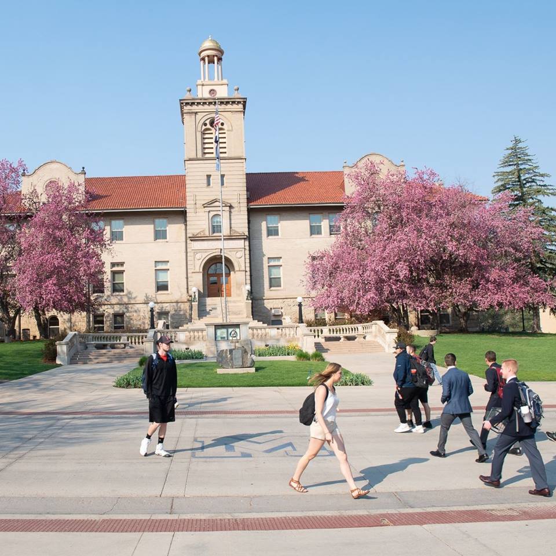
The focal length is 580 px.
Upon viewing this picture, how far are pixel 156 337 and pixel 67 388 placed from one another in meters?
13.5

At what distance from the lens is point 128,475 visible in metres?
8.62

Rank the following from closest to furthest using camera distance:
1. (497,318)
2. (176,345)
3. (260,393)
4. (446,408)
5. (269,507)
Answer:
(269,507) → (446,408) → (260,393) → (176,345) → (497,318)

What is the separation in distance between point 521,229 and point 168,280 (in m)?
26.9

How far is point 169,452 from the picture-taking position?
32.8 feet

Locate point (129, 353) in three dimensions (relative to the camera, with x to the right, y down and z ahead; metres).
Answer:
(-8.35, 4.25, 32.53)

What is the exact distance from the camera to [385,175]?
47812 mm

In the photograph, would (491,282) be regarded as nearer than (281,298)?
Yes

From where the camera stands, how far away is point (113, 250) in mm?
46844

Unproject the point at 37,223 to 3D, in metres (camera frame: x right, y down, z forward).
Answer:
(-15.70, -3.57, 37.75)

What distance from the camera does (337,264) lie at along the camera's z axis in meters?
39.2

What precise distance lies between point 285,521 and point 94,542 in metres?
2.11

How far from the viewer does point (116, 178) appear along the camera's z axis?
5256 cm

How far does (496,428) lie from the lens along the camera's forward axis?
29.2ft

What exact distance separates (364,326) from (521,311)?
14806 mm

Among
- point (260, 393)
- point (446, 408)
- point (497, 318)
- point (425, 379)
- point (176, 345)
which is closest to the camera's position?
point (446, 408)

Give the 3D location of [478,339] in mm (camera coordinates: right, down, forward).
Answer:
(11987, 3684, 34562)

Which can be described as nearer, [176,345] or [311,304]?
[176,345]

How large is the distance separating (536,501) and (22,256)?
36475 millimetres

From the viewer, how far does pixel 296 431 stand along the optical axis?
1180cm

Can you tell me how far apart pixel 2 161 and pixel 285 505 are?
38406 millimetres

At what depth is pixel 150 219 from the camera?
4753cm

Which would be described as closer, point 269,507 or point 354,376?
point 269,507
